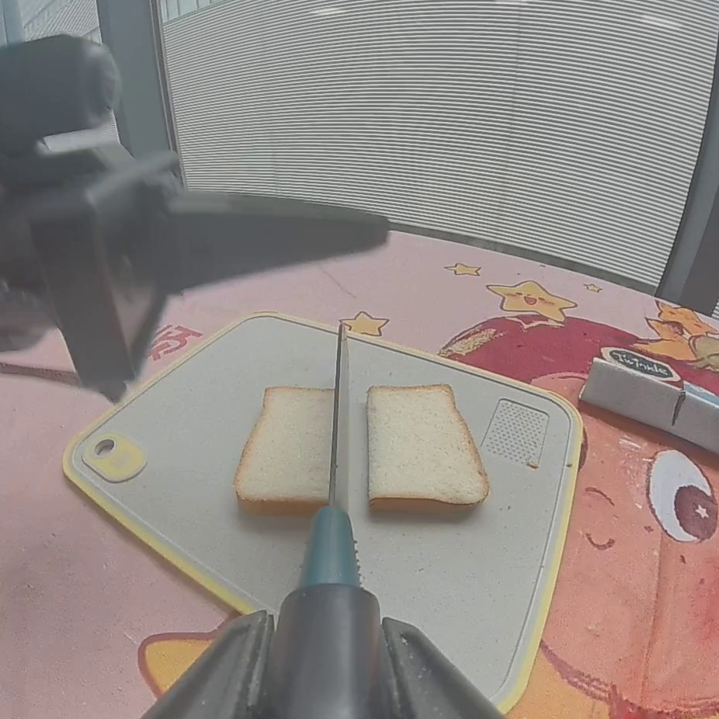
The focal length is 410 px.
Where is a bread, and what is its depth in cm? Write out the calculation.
Location: (422, 443)
Edge pixels: (367, 449), (477, 447)
Apparent size = √((477 − 367)² + (449 − 447)²) = 110 px
Actual size ≈ 5.5 cm
Distance from the camera = focal length × actual size ÷ apparent size = 410 × 5.5 ÷ 110 = 20.5 cm
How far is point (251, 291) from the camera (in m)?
0.373
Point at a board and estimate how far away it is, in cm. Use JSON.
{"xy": [469, 579], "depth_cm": 15.6}
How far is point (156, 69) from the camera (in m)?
0.903
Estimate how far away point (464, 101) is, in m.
0.633
